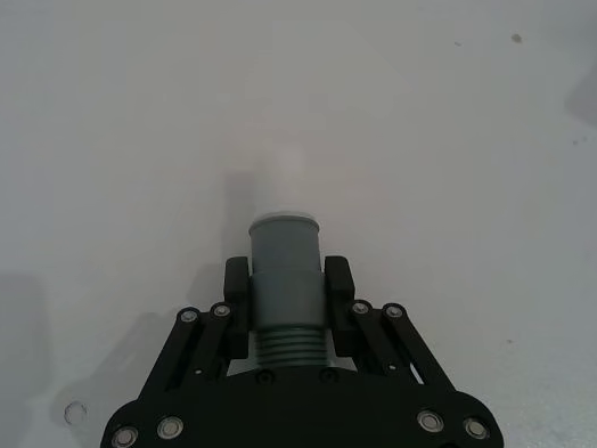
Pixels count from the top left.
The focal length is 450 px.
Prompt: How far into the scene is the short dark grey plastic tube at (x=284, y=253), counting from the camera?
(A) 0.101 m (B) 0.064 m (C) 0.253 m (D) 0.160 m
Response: (D) 0.160 m

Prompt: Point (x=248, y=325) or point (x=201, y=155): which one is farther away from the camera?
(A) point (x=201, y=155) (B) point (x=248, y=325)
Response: (A) point (x=201, y=155)

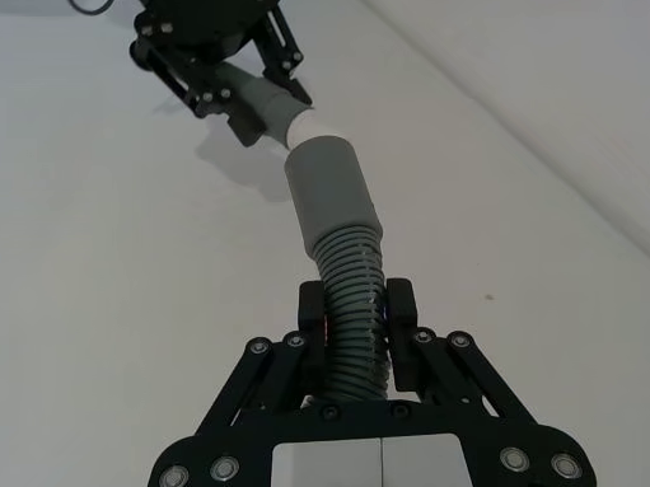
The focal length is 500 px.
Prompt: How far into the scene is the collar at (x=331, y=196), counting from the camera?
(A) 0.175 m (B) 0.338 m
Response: (A) 0.175 m

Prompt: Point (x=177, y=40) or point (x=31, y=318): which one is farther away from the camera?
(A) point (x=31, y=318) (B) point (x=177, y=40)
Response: (A) point (x=31, y=318)

